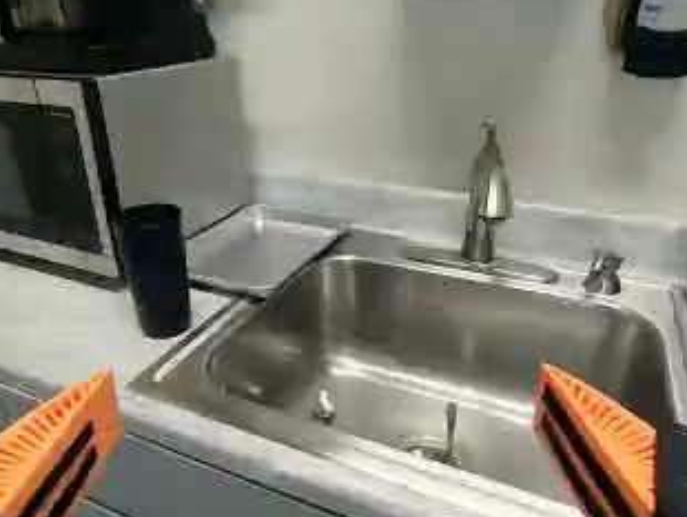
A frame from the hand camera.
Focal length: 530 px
Is the point at (397, 504) in front of the point at (652, 482), as seen from the camera?
Answer: no
Distance of the point at (601, 151) from the lens? Use cm.
Answer: Somewhere near 81.8 cm.
Depth-wise, how much farther is the point at (515, 167) than the point at (433, 484)? Use cm.
Answer: Estimated 40.8 cm.
camera to the point at (493, 271) distance pls
Use cm.
Answer: The point at (493, 271) sits about 81.9 cm away.
What depth does the camera see the point at (621, 116) at? Use cm.
Answer: Close to 78.9 cm.
distance from the point at (515, 167) to the point at (601, 151)? Use cm.
Answer: Looks like 12.8 cm.
The point at (397, 504) and the point at (433, 484): distance? Use cm.
Answer: It comes to 3.8 cm.
